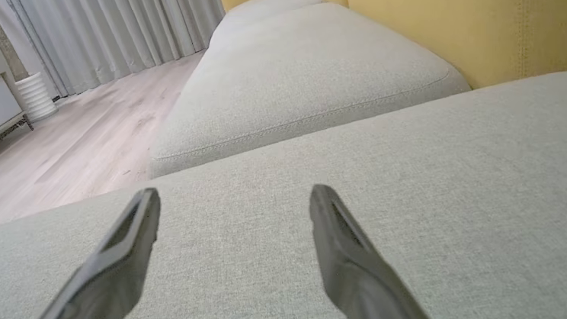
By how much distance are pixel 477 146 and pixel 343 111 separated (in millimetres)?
285

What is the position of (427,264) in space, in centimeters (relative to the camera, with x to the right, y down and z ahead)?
(8.4, 6.2, 23.3)

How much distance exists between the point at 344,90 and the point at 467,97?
0.213 m

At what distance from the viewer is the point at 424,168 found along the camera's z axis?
320 millimetres

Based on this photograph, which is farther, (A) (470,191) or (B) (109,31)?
(B) (109,31)

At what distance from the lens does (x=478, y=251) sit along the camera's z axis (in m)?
0.235

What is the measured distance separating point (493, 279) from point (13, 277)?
1.268 ft

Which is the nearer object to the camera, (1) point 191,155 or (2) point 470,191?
(2) point 470,191

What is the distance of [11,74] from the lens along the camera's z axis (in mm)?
2650

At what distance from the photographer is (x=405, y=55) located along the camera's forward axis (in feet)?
2.250

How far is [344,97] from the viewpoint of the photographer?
2.020 ft

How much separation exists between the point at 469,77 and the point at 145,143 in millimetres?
1452

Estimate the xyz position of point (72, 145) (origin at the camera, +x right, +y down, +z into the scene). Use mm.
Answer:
(-1222, -84, 2043)

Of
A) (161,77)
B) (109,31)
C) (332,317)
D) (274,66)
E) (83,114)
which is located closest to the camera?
(332,317)

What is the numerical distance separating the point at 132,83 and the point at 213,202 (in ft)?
10.498

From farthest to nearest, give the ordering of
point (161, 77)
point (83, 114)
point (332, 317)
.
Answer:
point (161, 77), point (83, 114), point (332, 317)

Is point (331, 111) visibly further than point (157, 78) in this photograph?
No

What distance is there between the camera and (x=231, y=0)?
268.4cm

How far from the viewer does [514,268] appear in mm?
220

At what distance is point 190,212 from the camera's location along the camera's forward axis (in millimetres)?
344

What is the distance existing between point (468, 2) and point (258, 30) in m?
0.750

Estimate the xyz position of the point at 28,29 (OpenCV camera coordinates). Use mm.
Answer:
(-2494, -1288, 3391)

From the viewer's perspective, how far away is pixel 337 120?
0.606 metres
